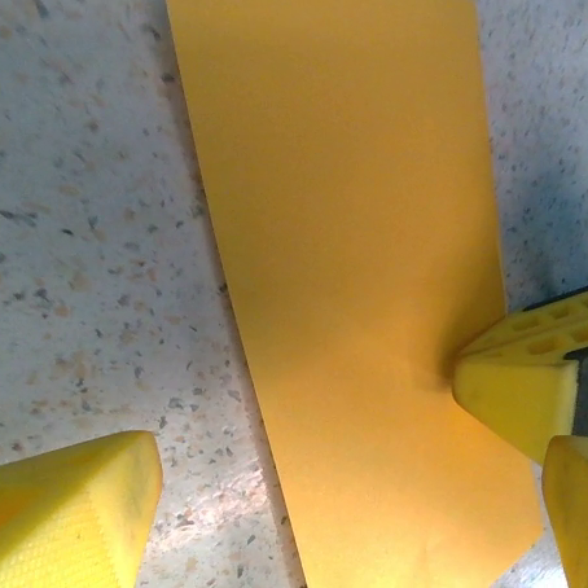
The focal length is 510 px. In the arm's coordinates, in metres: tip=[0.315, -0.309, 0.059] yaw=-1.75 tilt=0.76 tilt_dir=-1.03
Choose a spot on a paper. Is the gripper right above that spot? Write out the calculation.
Paper: at (336, 99)
Where the gripper would land: (247, 406)
Error right in the image ≈ 0.025 m
Error up in the image ≈ 0.085 m
Image right, in the arm's axes = (cos(yaw), sin(yaw)) = (cos(-1.75), sin(-1.75)) = (-0.178, -0.984)
Image up, in the arm's axes = (-sin(yaw), cos(yaw)) = (0.984, -0.178)
Move = error right * image right + error up * image up = 0.025 * (-0.178, -0.984) + 0.085 * (0.984, -0.178) = (0.079, -0.040) m
Goal = tip + move = (0.315, -0.309) + (0.079, -0.040) = (0.394, -0.349) m
Length of the move = sqrt(0.079^2 + (-0.040)^2) = 0.089 m
Lined up (within 0.02 m)? 0.089 >= 0.02, so no
